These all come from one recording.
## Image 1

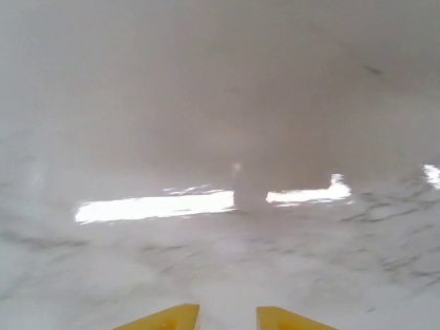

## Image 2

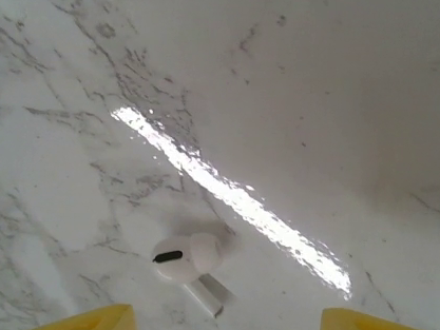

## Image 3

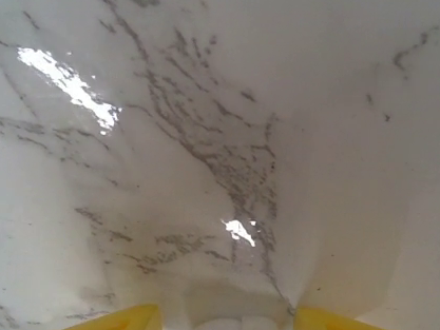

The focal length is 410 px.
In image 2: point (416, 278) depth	0.12 m.
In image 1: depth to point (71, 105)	0.11 m.
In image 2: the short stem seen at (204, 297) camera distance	0.14 m.
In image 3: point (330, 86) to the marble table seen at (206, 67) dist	0.02 m.
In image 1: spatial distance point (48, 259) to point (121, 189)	0.04 m.
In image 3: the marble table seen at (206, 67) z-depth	0.07 m.
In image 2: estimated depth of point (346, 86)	0.10 m.
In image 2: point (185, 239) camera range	0.13 m.
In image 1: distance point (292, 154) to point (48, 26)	0.07 m.
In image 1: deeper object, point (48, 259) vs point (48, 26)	Point (48, 259).
